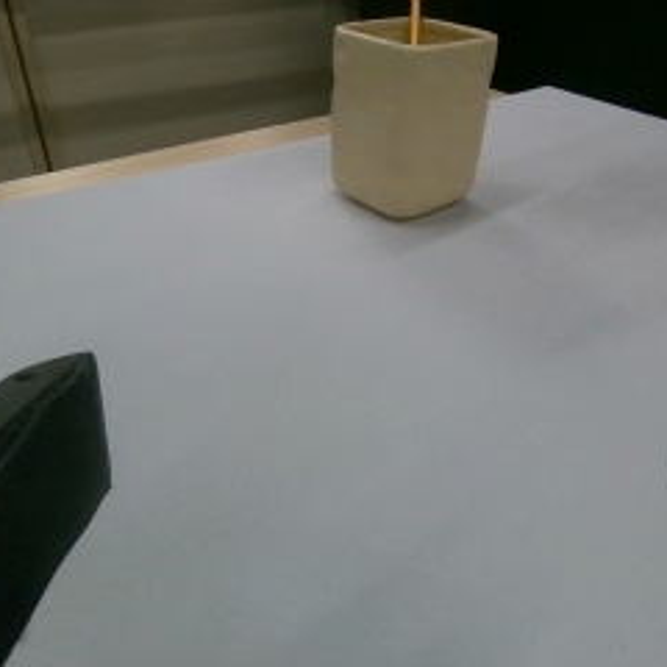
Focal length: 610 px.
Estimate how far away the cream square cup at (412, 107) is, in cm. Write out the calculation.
Actual size ≈ 10.5 cm
Edge pixels: (407, 218), (415, 46)
Apparent size = sqrt((415 - 407)^2 + (218 - 46)^2) = 172 px
Distance = focal length * actual size / apparent size = 610 * 10.5 / 172 = 37.2 cm
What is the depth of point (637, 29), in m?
0.977
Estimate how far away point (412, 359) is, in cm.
28.7
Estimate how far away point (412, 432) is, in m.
0.249
